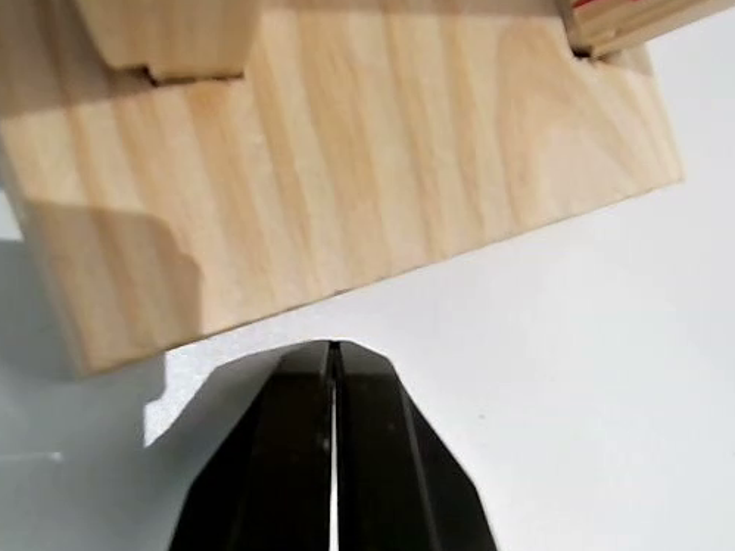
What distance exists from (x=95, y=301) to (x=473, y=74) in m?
0.087

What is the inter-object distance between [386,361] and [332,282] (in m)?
0.021

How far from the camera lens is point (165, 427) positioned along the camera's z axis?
0.084 metres

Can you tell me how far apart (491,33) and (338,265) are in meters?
0.066

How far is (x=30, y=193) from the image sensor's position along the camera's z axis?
5.9 cm

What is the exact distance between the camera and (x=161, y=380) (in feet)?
0.279

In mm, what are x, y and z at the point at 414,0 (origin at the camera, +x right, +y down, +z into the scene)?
(9, -54, 97)

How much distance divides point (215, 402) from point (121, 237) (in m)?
0.041

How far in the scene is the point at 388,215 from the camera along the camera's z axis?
3.44 inches

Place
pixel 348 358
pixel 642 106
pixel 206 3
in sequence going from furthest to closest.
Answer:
1. pixel 642 106
2. pixel 348 358
3. pixel 206 3

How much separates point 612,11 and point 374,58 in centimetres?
6.3

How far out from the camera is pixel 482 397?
0.122 m

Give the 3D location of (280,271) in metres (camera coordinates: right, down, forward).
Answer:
(-0.014, -0.001, 0.074)

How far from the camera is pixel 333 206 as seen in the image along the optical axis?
82mm

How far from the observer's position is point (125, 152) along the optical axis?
66 millimetres

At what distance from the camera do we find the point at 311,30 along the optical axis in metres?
0.086

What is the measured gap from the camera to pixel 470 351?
0.121 meters

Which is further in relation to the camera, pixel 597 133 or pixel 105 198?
pixel 597 133

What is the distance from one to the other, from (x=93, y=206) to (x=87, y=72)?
0.019m

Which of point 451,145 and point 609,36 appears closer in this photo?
point 451,145

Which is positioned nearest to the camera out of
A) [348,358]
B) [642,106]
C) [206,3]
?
[206,3]

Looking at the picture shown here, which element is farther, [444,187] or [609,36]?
[609,36]

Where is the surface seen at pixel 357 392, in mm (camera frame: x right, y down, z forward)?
(-2, 21, 78)
